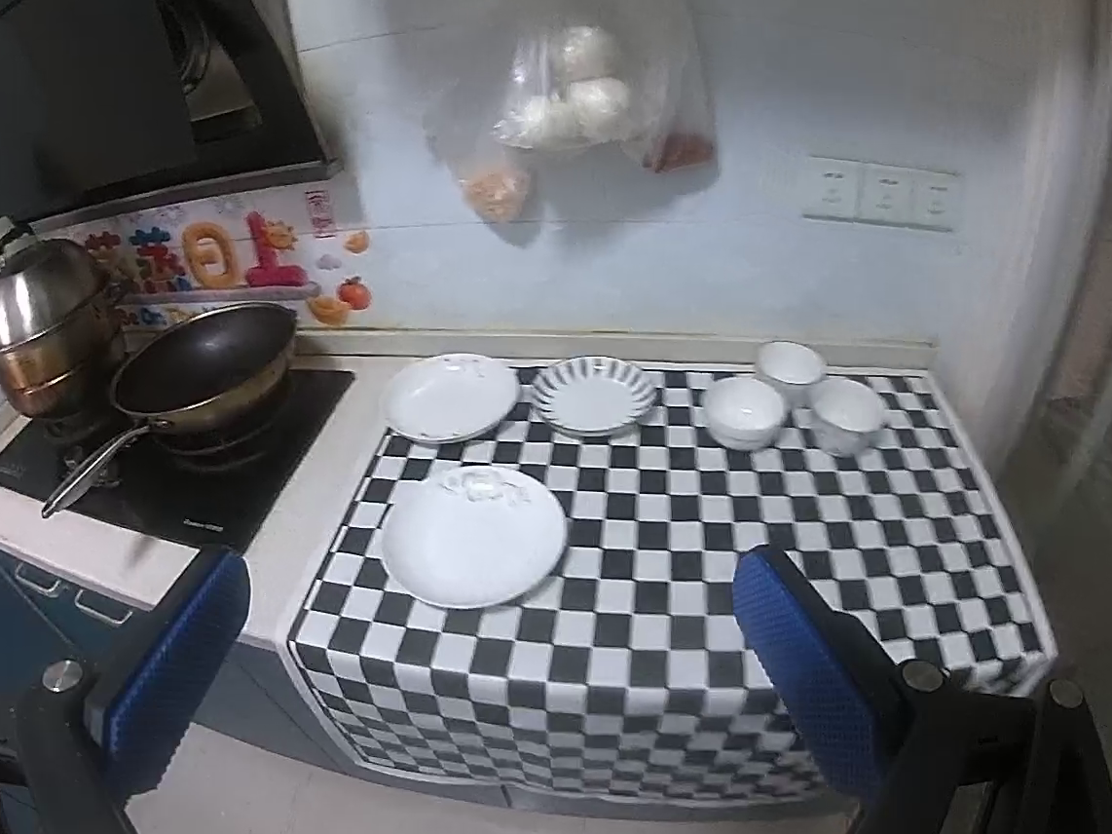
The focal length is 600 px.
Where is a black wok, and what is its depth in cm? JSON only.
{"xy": [207, 375], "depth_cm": 91.4}
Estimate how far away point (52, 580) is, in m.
0.70
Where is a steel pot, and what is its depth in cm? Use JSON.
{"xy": [42, 322], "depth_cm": 76.7}
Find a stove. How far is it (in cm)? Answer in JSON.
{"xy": [173, 463], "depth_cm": 84.8}
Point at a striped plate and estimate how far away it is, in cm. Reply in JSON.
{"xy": [594, 395], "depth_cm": 86.9}
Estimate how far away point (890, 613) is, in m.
0.52
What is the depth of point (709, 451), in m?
0.75
